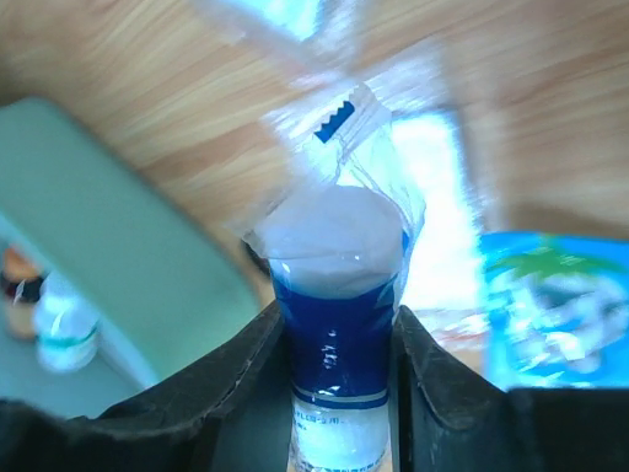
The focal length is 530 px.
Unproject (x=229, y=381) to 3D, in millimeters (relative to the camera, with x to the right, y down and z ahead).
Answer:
(-14, 24, 86)

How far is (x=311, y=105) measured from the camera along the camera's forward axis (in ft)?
0.763

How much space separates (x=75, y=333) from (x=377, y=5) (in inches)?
14.36

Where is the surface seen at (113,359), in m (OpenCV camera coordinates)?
(-0.182, 0.113, 0.497)

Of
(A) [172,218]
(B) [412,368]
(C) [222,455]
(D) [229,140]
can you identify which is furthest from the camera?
(A) [172,218]

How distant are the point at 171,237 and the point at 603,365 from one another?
9.33 inches

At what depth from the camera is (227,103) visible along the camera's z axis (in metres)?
0.264

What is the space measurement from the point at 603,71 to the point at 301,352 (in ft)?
0.419

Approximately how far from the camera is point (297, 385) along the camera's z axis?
0.427 feet

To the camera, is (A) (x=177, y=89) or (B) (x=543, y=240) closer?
(B) (x=543, y=240)

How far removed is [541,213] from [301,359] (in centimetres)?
11.8

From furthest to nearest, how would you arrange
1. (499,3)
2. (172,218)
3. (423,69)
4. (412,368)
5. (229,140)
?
(172,218), (229,140), (423,69), (499,3), (412,368)

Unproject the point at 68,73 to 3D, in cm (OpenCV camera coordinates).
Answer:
(-14.7, -9.7, 33.1)

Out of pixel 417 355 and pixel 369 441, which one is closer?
pixel 417 355

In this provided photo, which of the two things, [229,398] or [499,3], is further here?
[499,3]

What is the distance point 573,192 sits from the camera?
18.2 centimetres

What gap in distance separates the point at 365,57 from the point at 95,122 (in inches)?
8.11

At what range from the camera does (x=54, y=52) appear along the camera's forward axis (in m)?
0.329

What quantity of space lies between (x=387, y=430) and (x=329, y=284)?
0.156 feet

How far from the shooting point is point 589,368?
19.5 cm

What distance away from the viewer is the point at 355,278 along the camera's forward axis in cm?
11.6

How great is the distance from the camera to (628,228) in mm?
176

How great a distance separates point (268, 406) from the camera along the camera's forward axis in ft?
0.324
